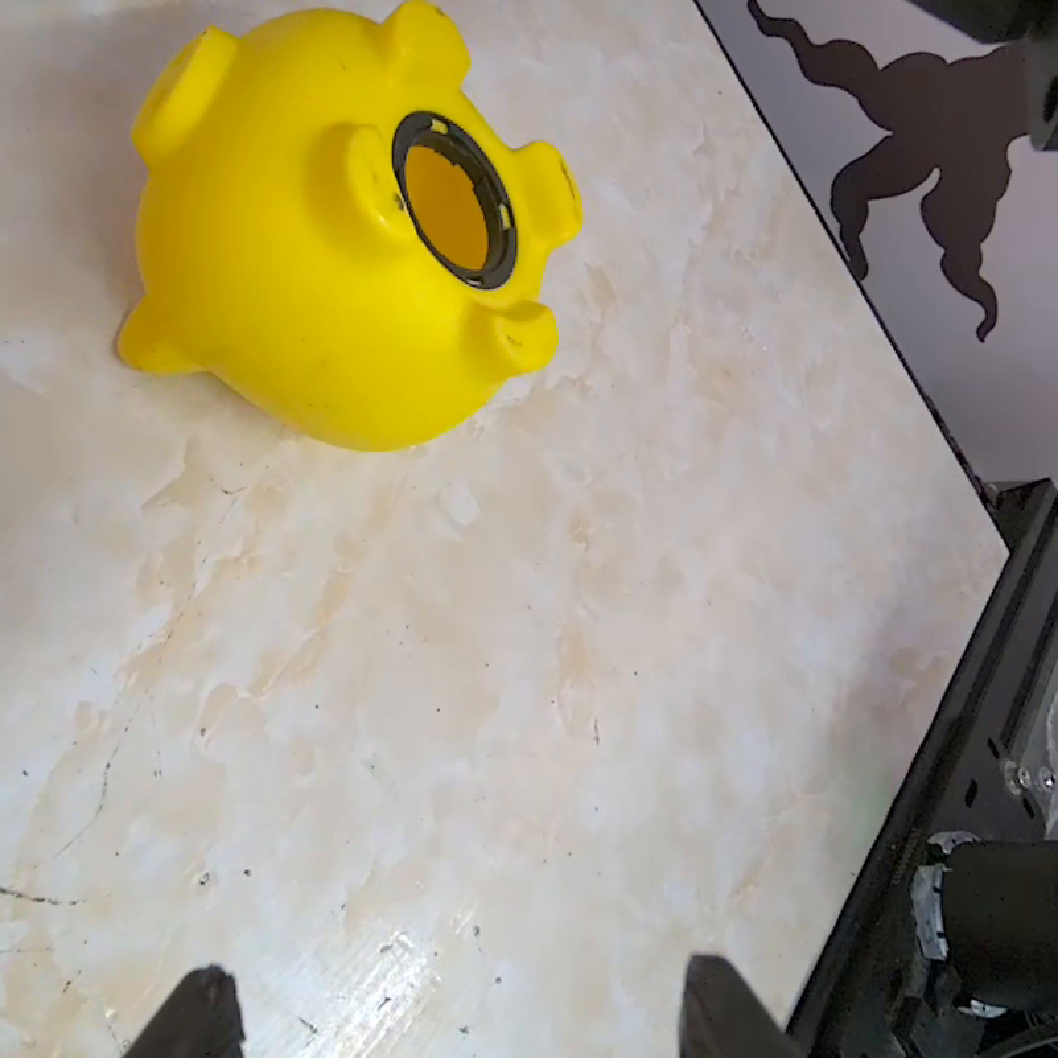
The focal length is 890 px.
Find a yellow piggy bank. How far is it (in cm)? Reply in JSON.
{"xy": [348, 230], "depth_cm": 20.1}
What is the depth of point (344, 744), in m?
0.276
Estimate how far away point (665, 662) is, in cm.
36.3
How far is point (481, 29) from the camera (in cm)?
40.7
